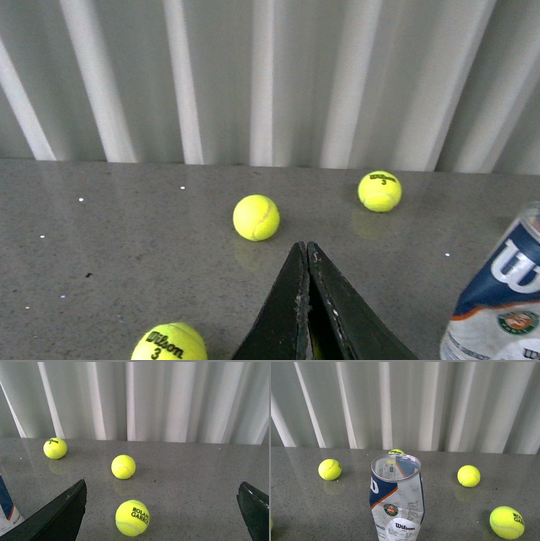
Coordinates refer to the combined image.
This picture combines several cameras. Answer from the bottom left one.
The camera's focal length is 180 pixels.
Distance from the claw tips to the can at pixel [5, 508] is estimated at 333mm.
